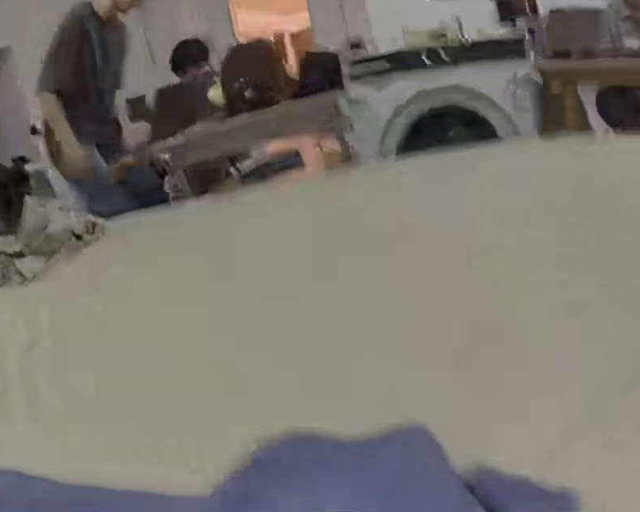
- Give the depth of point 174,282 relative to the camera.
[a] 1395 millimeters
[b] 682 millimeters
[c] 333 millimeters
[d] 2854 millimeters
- [b]
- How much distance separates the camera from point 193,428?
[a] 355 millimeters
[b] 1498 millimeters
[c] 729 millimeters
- [a]
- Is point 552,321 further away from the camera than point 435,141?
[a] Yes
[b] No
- [b]
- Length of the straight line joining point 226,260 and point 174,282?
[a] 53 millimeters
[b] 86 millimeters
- [b]
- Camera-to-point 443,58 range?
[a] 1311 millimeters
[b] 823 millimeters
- [a]
